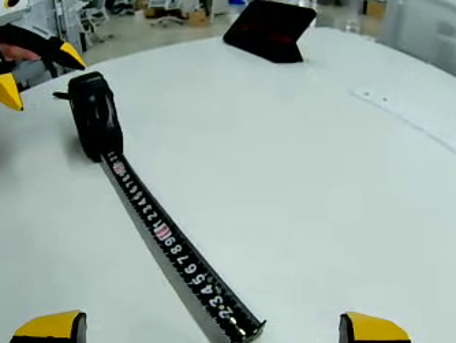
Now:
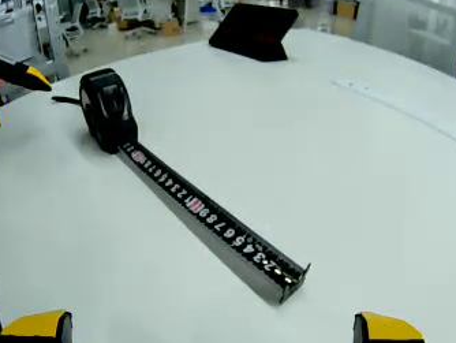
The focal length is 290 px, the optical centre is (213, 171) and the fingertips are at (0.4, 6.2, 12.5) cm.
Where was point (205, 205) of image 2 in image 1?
[172, 233]
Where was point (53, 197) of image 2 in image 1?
[34, 204]
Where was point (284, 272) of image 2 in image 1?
[240, 322]
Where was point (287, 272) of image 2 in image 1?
[242, 323]
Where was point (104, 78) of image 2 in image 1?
[89, 83]
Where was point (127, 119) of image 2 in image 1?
[112, 127]
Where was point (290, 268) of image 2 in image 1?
[246, 319]
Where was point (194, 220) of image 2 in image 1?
[158, 249]
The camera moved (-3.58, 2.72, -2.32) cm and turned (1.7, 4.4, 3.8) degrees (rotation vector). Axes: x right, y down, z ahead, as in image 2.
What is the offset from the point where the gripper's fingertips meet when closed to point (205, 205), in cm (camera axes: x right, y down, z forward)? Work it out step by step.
Same point in image 1: (172, 233)
Lens distortion: small
Corrected for the turn = (172, 233) rotated by (-1.7, -4.4, -3.8) degrees = (153, 246)
Parallax in x = 153 - 205 = -52 px
Pixels from centre = 153 - 213 = -60 px
Depth = (focal length * move right - pixels from centre * move ahead) / parallax = (290 * (-3.58) - (-60) * (-2.32)) / (-52) = (-1038.2 - 139.2) / (-52) = -1177.4 / (-52) = 22.6 cm
Right of the camera = (x - centre x) * depth / focal length = (205 - 213) * 22.6 / 290 = -0.6 cm
Down from the camera = (y - centre y) * depth / focal length = (205 - 171) * 22.6 / 290 = 2.6 cm
From the fingertips = (right, down, depth) - fingertips = (-0.6, 2.6, 22.6) - (0.4, 6.2, 12.5) = (-1.0, -3.6, 10.1) cm
Would closing now pinch that exact spot? no
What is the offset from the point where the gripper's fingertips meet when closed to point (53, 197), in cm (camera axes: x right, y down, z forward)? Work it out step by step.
Same point in image 1: (34, 204)
Lens distortion: too large to triangulate
Estimated depth ~ 25.2 cm
Right of the camera ~ -15.7 cm
Down from the camera ~ 2.5 cm
From the fingertips = (right, down, depth) - fingertips = (-15.7, 2.5, 25.2) - (0.4, 6.2, 12.5) = (-16.1, -3.7, 12.7) cm
Would closing now pinch that exact spot? no
